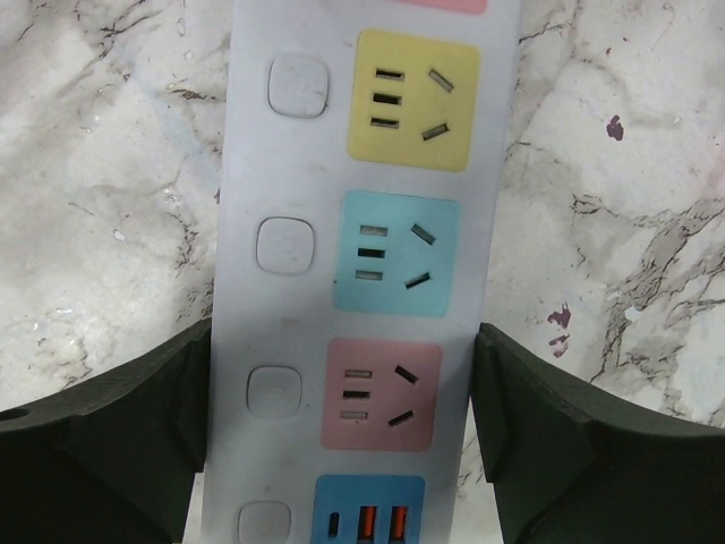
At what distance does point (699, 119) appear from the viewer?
18.4cm

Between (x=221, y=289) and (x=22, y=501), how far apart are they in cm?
6.6

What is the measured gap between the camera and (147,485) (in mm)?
95

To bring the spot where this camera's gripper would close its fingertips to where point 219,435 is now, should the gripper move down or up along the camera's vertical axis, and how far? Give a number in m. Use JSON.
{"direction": "down", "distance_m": 0.026}

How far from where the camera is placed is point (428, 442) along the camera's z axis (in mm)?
133

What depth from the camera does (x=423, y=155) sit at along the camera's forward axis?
122 mm

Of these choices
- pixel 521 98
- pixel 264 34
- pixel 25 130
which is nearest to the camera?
pixel 264 34

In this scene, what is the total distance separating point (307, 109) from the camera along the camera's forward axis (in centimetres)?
11.6

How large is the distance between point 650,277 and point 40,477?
0.685 feet

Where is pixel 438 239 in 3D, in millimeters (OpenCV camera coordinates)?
(21, -11, 126)

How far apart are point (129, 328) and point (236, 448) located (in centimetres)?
5.9

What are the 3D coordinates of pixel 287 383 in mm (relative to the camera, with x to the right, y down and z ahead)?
(-22, 30, 126)

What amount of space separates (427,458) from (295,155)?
9.6cm

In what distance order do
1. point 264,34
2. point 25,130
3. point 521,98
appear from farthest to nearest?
point 521,98 → point 25,130 → point 264,34

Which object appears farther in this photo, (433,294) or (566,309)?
(566,309)

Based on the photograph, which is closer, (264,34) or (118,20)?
(264,34)

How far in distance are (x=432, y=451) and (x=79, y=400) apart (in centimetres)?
9.5

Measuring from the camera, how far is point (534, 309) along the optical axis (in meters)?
0.177

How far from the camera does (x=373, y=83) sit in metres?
0.117

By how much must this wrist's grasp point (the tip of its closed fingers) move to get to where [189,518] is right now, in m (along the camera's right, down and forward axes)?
(-0.057, 0.069, 0.010)

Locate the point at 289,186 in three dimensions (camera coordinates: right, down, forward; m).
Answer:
(-0.020, -0.024, 0.118)

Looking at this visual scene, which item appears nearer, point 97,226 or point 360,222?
point 360,222

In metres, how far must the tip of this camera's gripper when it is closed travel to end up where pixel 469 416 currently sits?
0.065

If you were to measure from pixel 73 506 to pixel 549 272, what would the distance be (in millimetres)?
165

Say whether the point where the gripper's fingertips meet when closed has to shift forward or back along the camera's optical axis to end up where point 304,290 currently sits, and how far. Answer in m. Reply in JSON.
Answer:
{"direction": "back", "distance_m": 0.026}

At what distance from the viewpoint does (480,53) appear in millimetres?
120

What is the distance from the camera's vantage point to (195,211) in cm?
15.2
